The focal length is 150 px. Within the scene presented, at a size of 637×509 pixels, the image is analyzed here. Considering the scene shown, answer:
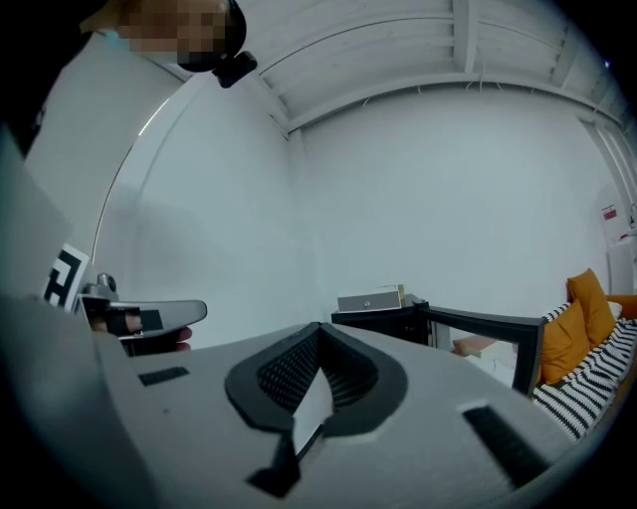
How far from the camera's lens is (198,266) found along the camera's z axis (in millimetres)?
453

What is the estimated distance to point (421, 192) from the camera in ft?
2.631

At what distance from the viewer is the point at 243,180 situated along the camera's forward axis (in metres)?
0.729

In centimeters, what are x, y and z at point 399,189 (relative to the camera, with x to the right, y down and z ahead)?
(51.6, -40.6, 86.4)

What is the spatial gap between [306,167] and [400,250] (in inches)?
38.84

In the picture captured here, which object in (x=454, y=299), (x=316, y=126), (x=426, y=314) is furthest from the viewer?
(x=316, y=126)

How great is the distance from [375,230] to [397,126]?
2.907 feet

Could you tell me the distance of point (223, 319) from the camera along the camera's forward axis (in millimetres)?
489

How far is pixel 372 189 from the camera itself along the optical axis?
94.2cm

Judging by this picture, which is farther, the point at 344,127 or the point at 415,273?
the point at 344,127

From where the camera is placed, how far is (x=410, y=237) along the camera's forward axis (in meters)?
0.810

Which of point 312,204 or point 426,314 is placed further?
point 312,204

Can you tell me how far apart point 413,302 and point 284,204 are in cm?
98.3

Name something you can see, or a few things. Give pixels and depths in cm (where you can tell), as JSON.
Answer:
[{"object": "open door", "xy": [488, 333]}, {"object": "fridge", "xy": [393, 321], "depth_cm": 52.1}]

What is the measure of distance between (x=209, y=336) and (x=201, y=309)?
1.457 feet

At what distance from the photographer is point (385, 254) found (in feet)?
2.827

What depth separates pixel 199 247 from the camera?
47.2 cm

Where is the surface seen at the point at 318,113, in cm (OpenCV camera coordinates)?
(-1.6, -130.2, 111.9)
